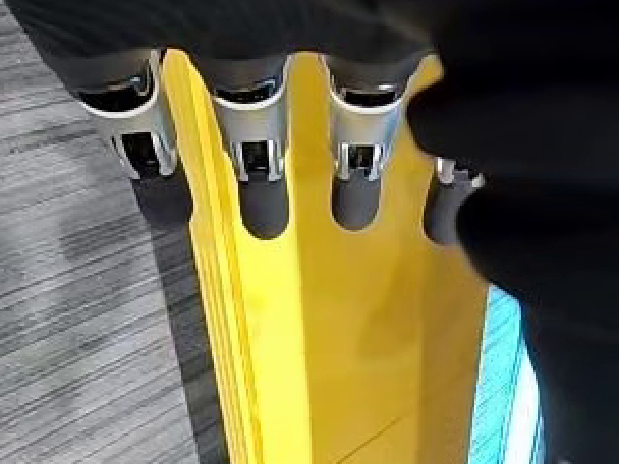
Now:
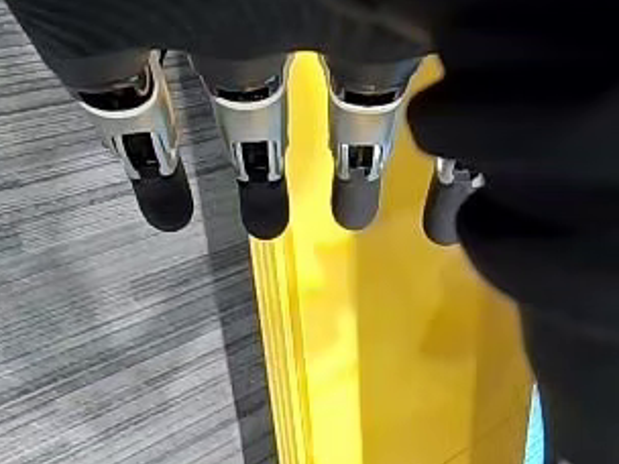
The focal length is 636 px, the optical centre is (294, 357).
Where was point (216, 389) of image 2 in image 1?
[159, 353]
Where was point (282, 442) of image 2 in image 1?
[225, 405]
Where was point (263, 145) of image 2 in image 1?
on the gripper
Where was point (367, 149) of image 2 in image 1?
on the gripper
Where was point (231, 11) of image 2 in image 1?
on the gripper
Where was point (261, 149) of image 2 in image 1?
on the gripper
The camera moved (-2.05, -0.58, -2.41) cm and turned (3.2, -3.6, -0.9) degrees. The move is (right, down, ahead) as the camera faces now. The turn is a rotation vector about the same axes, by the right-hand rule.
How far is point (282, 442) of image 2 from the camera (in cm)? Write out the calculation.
Same point in image 1: (225, 405)
Lens distortion: small
Without the rotation = (225, 405) rotated by (-3.2, 3.6, 0.9) degrees = (264, 440)
Shift in x = 264 - 282 = -18 px
Pixels from centre = 264 - 294 = -30 px
Depth = (focal length · move right - pixels from centre · move ahead) / shift = (636 · (-2.05) - (-30) · (-2.41)) / (-18) = (-1303.8 - 72.3) / (-18) = -1376.1 / (-18) = 76.4 cm
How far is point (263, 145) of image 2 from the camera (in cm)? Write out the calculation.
Same point in image 1: it moves with the camera, so can't triangulate
Depth by eye ≈ 16.5 cm
